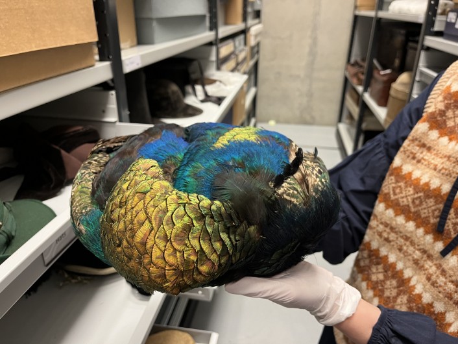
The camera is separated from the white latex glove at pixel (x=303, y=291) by 59.8 centimeters.
